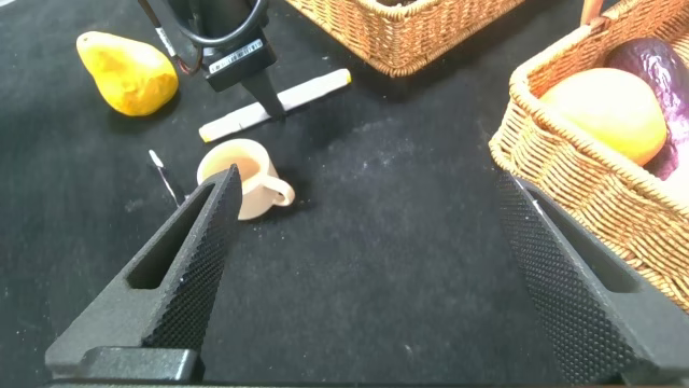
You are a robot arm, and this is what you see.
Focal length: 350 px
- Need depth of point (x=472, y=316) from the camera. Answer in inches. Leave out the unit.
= 8.7
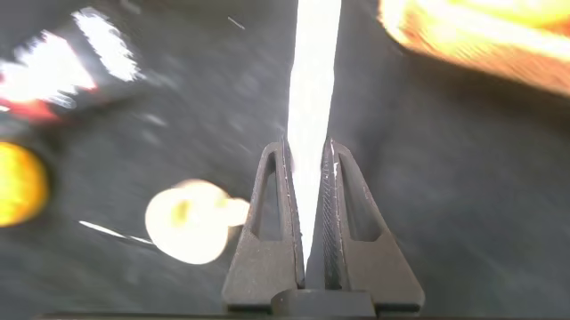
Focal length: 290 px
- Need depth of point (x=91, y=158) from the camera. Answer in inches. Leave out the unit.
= 10.2
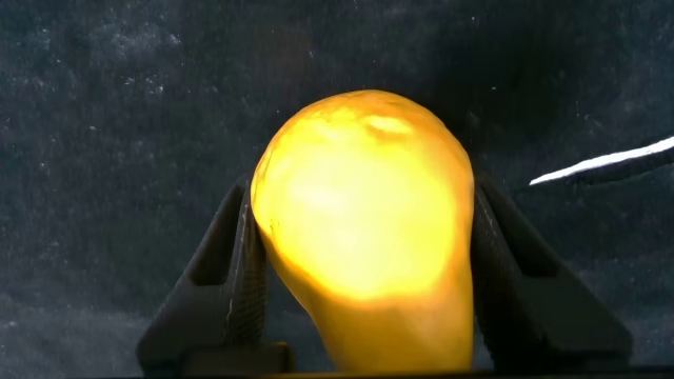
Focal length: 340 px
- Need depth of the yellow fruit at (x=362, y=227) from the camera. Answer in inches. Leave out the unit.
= 3.1
